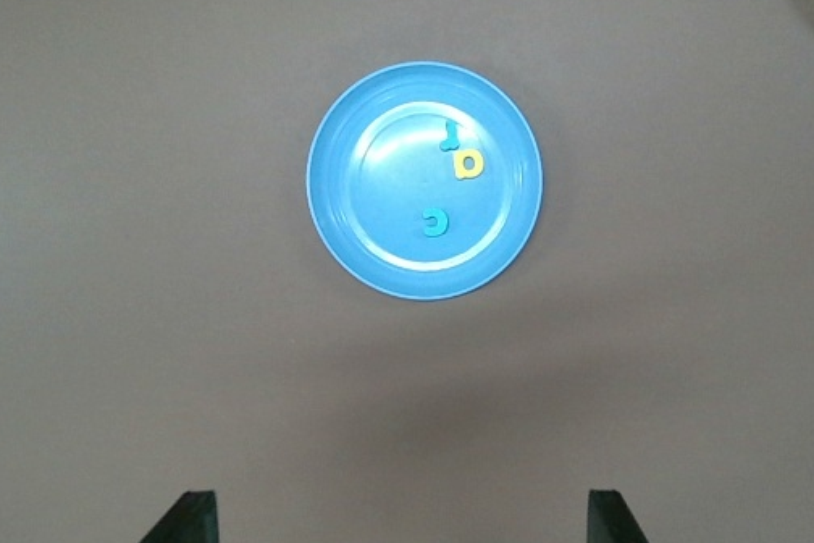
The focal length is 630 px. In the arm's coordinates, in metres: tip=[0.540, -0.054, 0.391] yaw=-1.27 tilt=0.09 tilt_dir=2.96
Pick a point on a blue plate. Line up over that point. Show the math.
Blue plate: pixel (423, 167)
Where the gripper would land: (450, 266)
Offset right in the picture ≈ -0.021 m
Offset up in the picture ≈ 0.086 m
Picture right, in the arm's axes = (cos(yaw), sin(yaw)) = (cos(-1.27), sin(-1.27)) = (0.296, -0.955)
Picture up, in the arm's axes = (-sin(yaw), cos(yaw)) = (0.955, 0.296)
Move = offset right × picture right + offset up × picture up = -0.021 × (0.296, -0.955) + 0.086 × (0.955, 0.296) = (0.076, 0.046) m
Target = tip + move = (0.540, -0.054) + (0.076, 0.046) = (0.616, -0.008) m
Distance to move = √(0.076² + 0.046²) = 0.089 m
Lined up before moving (within 0.02 m)? 0.089 ≥ 0.02, so no
